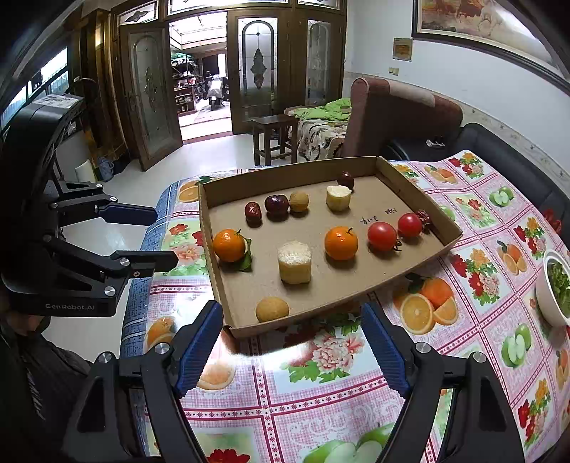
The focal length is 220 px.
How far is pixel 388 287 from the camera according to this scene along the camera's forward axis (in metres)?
0.215

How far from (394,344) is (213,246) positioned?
0.607 ft

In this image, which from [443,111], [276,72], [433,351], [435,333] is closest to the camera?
[433,351]

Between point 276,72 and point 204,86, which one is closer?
point 276,72

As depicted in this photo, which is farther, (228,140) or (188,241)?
(228,140)

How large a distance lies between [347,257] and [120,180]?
2.929 metres

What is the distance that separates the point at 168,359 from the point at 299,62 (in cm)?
330.1

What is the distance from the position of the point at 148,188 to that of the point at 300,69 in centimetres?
245.1

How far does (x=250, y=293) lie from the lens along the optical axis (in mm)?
203

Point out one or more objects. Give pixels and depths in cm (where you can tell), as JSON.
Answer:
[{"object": "tan round fruit", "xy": [273, 309], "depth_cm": 17.3}, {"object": "worktop", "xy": [321, 399], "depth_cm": 14.2}, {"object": "shallow cardboard tray", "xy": [407, 267]}, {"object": "leafy mandarin", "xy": [230, 245], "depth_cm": 20.8}, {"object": "pale cut chunk", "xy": [294, 263], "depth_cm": 19.1}, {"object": "brownish fruit", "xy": [298, 201], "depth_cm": 26.9}]

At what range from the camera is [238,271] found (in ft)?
0.722

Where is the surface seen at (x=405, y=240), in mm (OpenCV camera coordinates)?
(148, -6, 257)

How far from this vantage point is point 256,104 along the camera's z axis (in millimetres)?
2585

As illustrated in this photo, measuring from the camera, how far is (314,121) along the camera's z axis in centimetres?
188.7

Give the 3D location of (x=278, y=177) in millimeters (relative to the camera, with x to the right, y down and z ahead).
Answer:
(-18, -98, 308)

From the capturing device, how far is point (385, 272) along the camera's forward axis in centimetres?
22.3

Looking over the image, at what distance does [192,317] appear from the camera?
18.1 centimetres

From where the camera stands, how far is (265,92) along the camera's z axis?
8.138ft
